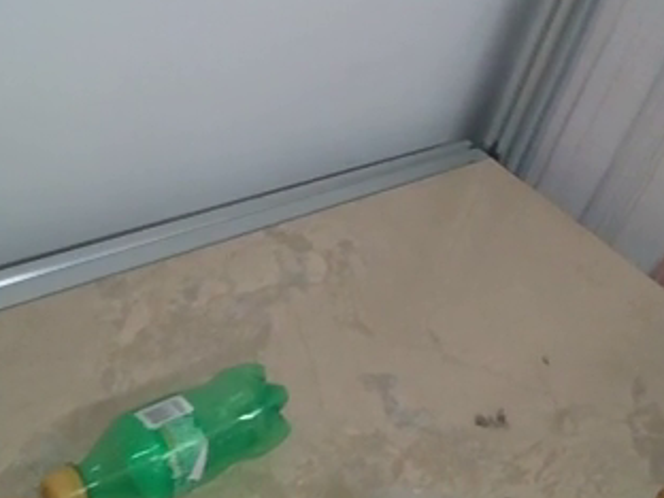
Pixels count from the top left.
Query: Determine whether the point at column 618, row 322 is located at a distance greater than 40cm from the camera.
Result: yes
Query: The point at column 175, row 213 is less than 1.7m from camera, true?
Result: yes
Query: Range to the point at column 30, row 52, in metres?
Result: Close to 0.61m.
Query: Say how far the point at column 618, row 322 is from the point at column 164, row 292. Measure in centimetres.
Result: That's roughly 43cm.
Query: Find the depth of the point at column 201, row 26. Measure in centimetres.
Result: It's about 70cm away.
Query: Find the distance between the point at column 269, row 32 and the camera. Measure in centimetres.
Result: Close to 76cm.
